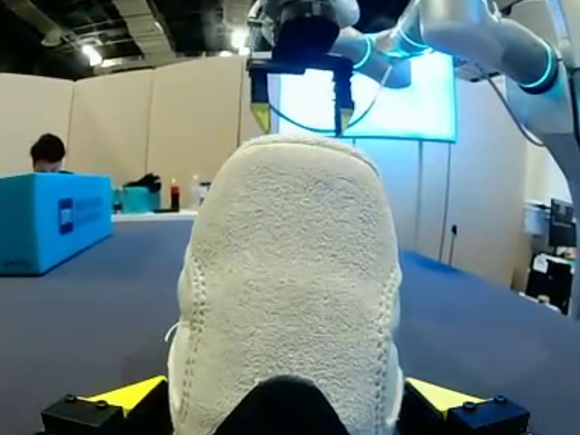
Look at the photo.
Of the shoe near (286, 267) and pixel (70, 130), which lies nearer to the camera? the shoe near (286, 267)
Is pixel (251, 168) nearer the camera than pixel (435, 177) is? yes
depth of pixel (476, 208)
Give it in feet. 7.8 ft
